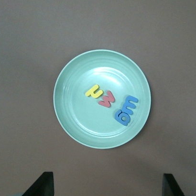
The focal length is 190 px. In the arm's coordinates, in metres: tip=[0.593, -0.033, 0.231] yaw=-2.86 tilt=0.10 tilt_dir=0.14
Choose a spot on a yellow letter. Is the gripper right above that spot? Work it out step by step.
Yellow letter: pixel (94, 91)
Where the gripper would land: (125, 134)
Offset right in the image ≈ -0.065 m
Offset up in the image ≈ 0.089 m
Image right, in the arm's axes = (cos(yaw), sin(yaw)) = (cos(-2.86), sin(-2.86)) = (-0.961, -0.278)
Image up, in the arm's axes = (-sin(yaw), cos(yaw)) = (0.278, -0.961)
Move = offset right · image right + offset up · image up = -0.065 · (-0.961, -0.278) + 0.089 · (0.278, -0.961) = (0.087, -0.067) m
New position = tip + move = (0.593, -0.033) + (0.087, -0.067) = (0.680, -0.100) m
Distance to move = √(0.087² + (-0.067)²) = 0.110 m
Lined up (within 0.02 m)? 0.110 ≥ 0.02, so no
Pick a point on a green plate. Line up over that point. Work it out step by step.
Green plate: pixel (85, 124)
Where the gripper would land: (125, 134)
Offset right in the image ≈ -0.086 m
Offset up in the image ≈ 0.019 m
Image right, in the arm's axes = (cos(yaw), sin(yaw)) = (cos(-2.86), sin(-2.86)) = (-0.961, -0.278)
Image up, in the arm's axes = (-sin(yaw), cos(yaw)) = (0.278, -0.961)
Move = offset right · image right + offset up · image up = -0.086 · (-0.961, -0.278) + 0.019 · (0.278, -0.961) = (0.088, 0.006) m
New position = tip + move = (0.593, -0.033) + (0.088, 0.006) = (0.681, -0.027) m
Distance to move = √(0.088² + 0.006²) = 0.088 m
Already lined up (within 0.02 m)? 0.088 ≥ 0.02, so no
